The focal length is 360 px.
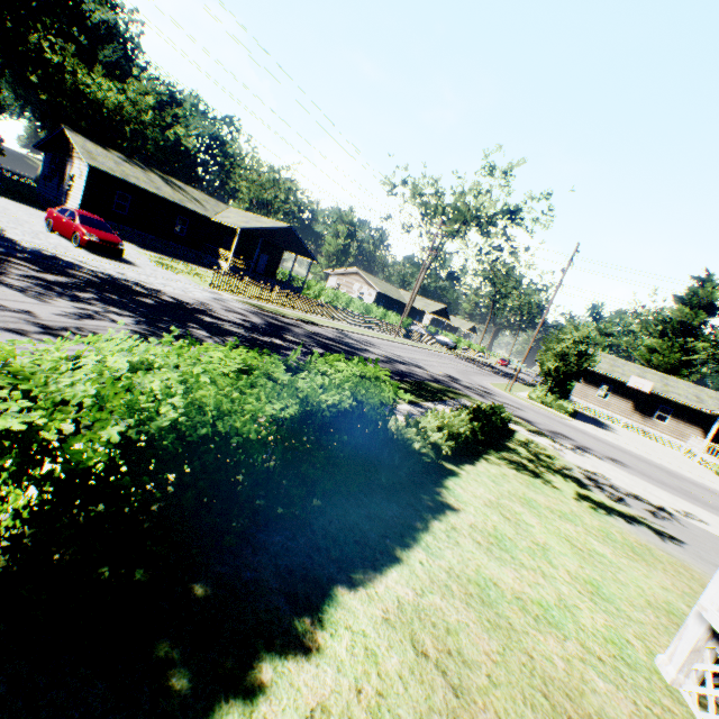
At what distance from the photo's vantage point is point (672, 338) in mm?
42812

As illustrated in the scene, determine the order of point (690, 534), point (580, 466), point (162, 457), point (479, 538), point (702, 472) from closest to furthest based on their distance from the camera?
point (162, 457) < point (479, 538) < point (690, 534) < point (580, 466) < point (702, 472)

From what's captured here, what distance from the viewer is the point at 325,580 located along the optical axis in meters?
3.67

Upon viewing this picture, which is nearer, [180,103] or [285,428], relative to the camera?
[285,428]

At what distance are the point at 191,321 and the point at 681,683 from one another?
42.6 ft

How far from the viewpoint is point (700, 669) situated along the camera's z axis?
395 centimetres

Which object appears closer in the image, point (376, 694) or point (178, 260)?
point (376, 694)

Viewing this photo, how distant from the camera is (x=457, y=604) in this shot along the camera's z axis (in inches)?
159

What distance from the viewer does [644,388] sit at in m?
33.7

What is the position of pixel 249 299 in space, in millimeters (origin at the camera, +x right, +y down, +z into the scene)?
(-6846, -3756, 22469)

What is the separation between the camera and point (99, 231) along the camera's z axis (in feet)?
57.8

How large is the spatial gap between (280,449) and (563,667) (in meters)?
3.72

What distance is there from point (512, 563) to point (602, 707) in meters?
1.84

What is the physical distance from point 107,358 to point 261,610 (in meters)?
2.43

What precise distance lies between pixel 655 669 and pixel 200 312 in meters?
14.4

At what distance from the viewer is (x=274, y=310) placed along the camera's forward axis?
2173 cm

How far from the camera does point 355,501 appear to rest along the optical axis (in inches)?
207

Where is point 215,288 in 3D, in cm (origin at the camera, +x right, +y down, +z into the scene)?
(-891, -440, 2219)

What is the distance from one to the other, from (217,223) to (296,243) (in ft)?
25.7

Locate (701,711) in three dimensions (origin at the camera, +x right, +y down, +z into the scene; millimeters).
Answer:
(3583, 3689, 3766)

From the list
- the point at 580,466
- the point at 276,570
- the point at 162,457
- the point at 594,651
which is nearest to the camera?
the point at 162,457

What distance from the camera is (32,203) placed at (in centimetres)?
2967

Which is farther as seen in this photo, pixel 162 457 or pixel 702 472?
pixel 702 472
